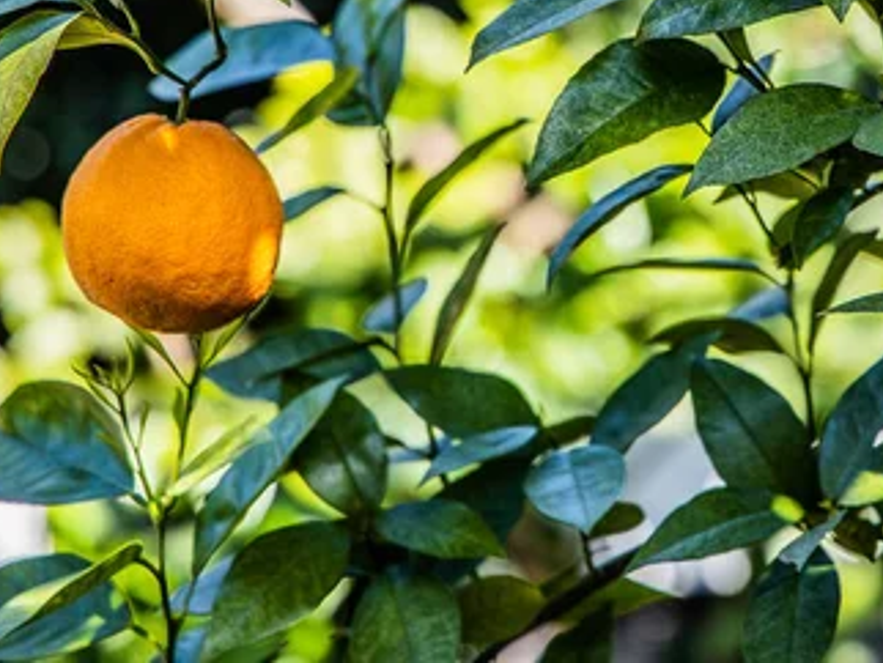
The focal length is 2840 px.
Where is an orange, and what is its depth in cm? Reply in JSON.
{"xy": [171, 226], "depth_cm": 104.0}
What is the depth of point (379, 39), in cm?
135.5
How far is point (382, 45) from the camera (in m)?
1.35
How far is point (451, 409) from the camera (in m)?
1.22
